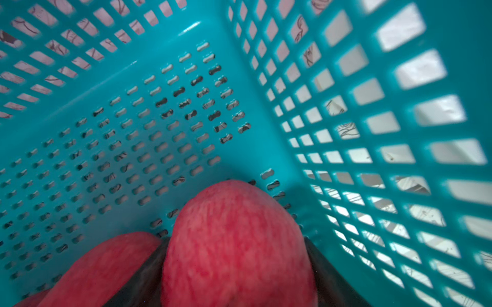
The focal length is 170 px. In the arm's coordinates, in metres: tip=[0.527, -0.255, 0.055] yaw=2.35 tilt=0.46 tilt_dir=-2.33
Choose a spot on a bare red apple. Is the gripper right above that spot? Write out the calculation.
Bare red apple: pixel (231, 268)
Spot straight below the gripper: (238, 222)
Error right in the picture ≈ -0.002 m
Error up in the picture ≈ 0.012 m, ignoring height (the point only appears below the landing spot because of the viewpoint)
Picture right, in the arm's axes = (cos(yaw), sin(yaw)) = (cos(2.35), sin(2.35)) = (-0.703, 0.711)
Picture up, in the arm's axes = (-sin(yaw), cos(yaw)) = (-0.711, -0.703)
Move = error right * picture right + error up * picture up = -0.002 * (-0.703, 0.711) + 0.012 * (-0.711, -0.703) = (-0.007, -0.010) m
Goal = tip + move = (0.527, -0.255) + (-0.007, -0.010) = (0.520, -0.265) m
Length of the move = sqrt((-0.007)^2 + (-0.010)^2) = 0.012 m
Lined up (within 0.02 m)? 0.012 < 0.02, so yes
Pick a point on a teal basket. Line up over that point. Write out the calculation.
Teal basket: pixel (149, 53)
Spot straight below the gripper: (238, 222)
Error right in the picture ≈ -0.064 m
Error up in the picture ≈ 0.116 m
Picture right, in the arm's axes = (cos(yaw), sin(yaw)) = (cos(2.35), sin(2.35)) = (-0.703, 0.711)
Picture up, in the arm's axes = (-sin(yaw), cos(yaw)) = (-0.711, -0.703)
Move = error right * picture right + error up * picture up = -0.064 * (-0.703, 0.711) + 0.116 * (-0.711, -0.703) = (-0.037, -0.127) m
Goal = tip + move = (0.527, -0.255) + (-0.037, -0.127) = (0.490, -0.382) m
Length of the move = sqrt((-0.037)^2 + (-0.127)^2) = 0.132 m
Lined up to begin with (within 0.02 m)? 0.132 >= 0.02, so no
